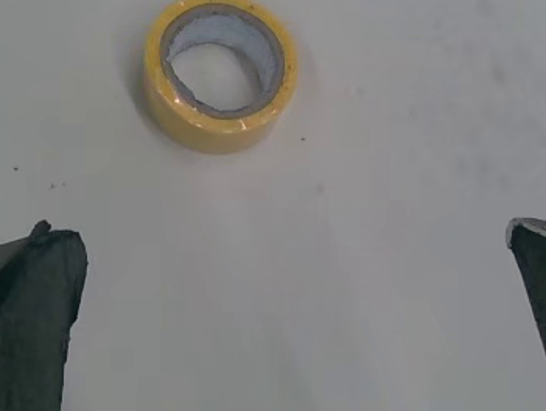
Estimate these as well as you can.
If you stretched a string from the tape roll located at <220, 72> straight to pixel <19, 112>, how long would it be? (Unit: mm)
That's roughly 63 millimetres.
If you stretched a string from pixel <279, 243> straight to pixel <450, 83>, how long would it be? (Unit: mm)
That's roughly 92 millimetres.
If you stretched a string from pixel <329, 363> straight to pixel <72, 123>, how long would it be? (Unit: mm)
That's roughly 105 millimetres.
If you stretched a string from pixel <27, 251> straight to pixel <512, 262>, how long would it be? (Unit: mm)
That's roughly 172 millimetres.
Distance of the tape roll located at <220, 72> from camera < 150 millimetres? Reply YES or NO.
NO
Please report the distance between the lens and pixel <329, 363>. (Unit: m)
I'd estimate 0.182 metres.
